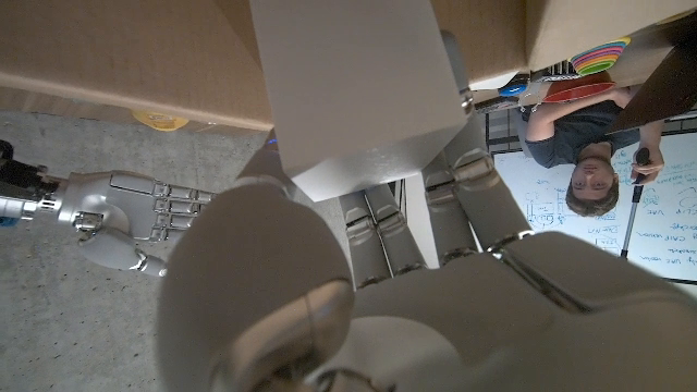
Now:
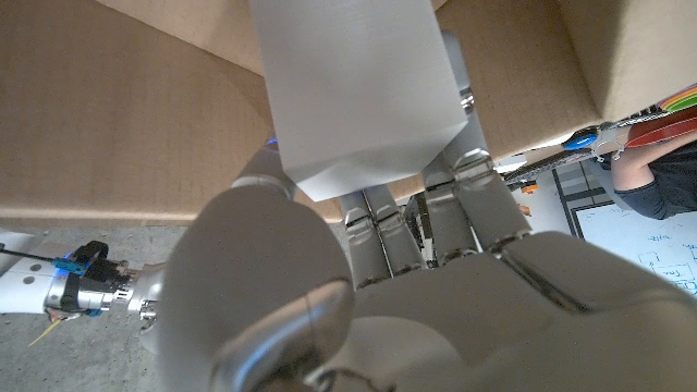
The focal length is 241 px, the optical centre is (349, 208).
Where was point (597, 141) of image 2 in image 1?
[525, 91]
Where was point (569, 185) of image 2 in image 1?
[495, 130]
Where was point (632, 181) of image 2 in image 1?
[539, 133]
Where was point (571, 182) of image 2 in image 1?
[497, 128]
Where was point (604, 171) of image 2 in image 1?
[523, 122]
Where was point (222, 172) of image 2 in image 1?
[164, 52]
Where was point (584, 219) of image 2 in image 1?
[498, 161]
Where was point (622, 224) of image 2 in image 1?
[522, 169]
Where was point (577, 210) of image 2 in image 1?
[495, 154]
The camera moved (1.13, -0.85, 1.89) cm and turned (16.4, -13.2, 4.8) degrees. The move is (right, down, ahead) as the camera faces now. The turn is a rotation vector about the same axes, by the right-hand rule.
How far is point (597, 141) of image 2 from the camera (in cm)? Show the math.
In image 1: (525, 91)
Lens distortion: small, but non-square pixels can throw off triangulation
Estimated depth ≈ 65.0 cm
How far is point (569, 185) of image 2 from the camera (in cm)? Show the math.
In image 1: (495, 130)
Lens distortion: small, but non-square pixels can throw off triangulation
Estimated depth ≈ 163.1 cm
